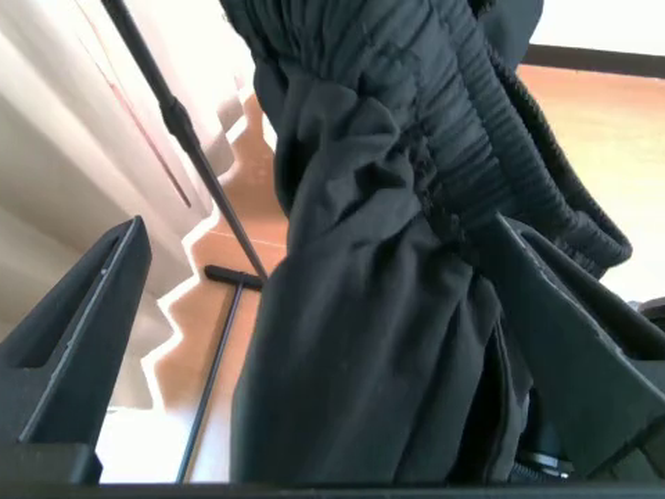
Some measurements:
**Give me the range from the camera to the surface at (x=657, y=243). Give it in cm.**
about 135.6 centimeters

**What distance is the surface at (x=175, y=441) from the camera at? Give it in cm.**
about 120.6 centimeters

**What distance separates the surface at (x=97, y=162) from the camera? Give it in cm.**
about 85.8 centimeters

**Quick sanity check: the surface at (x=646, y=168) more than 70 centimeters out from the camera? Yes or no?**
yes

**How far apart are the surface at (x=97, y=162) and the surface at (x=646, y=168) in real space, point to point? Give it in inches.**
about 59.6 inches

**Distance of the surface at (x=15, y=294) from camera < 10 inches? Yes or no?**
no

